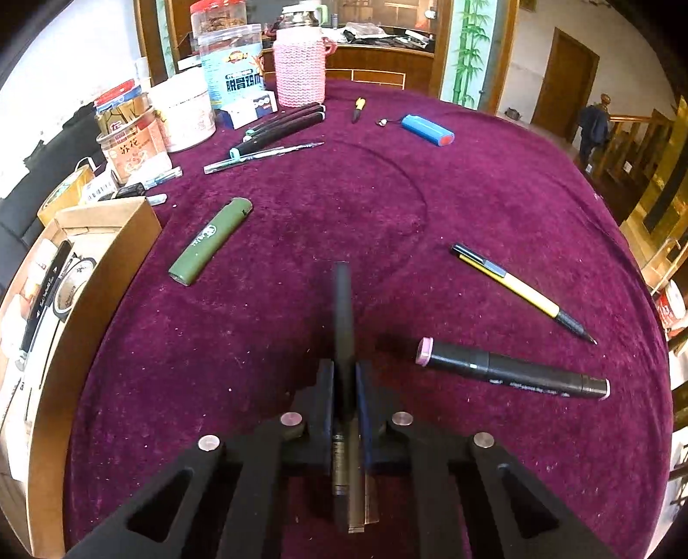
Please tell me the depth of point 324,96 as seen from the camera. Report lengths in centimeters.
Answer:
The depth is 36.2 cm.
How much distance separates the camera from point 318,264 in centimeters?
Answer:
The camera is 16.6 cm from point 318,264.
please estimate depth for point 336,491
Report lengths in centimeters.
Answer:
That's 8.2 cm.
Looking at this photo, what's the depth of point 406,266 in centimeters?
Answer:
Point 406,266 sits about 16.7 cm away.
